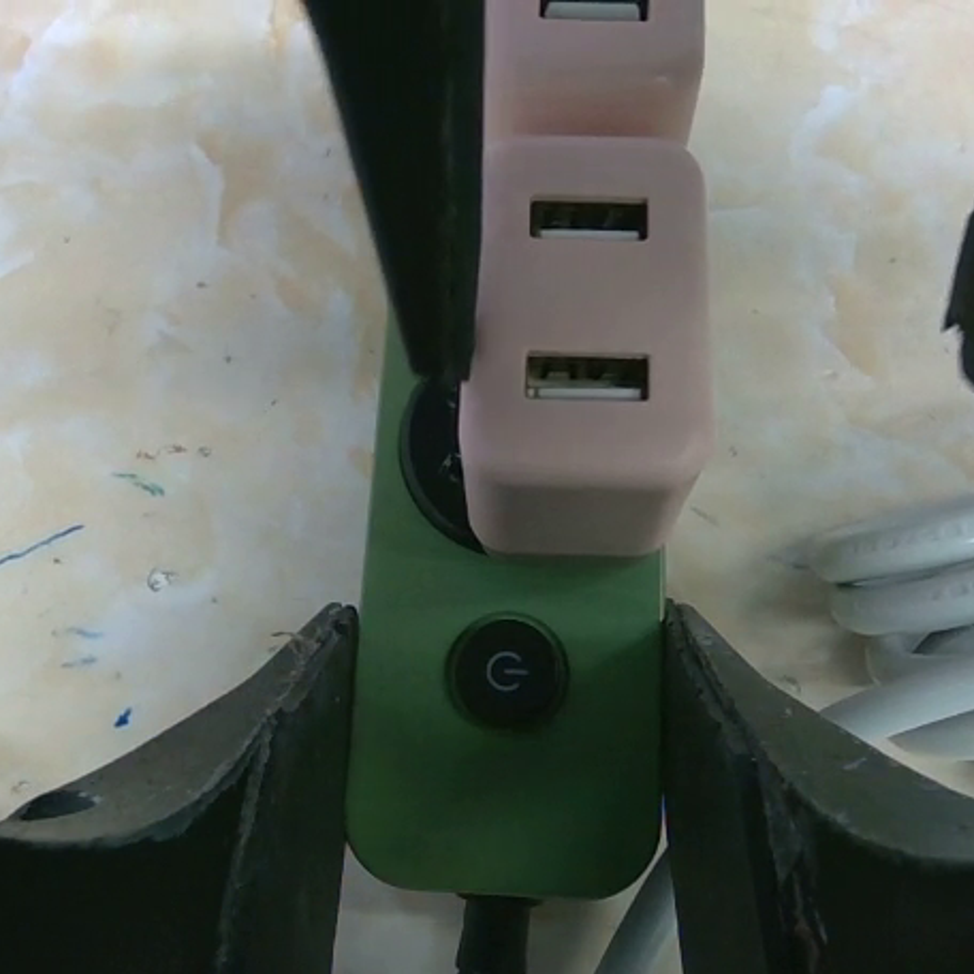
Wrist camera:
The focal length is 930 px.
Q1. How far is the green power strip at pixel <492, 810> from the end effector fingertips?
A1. 0.031 meters

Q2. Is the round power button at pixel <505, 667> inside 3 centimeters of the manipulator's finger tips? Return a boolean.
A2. True

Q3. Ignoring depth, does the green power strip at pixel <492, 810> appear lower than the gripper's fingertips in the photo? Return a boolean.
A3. True

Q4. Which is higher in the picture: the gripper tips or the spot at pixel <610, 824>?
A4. The gripper tips

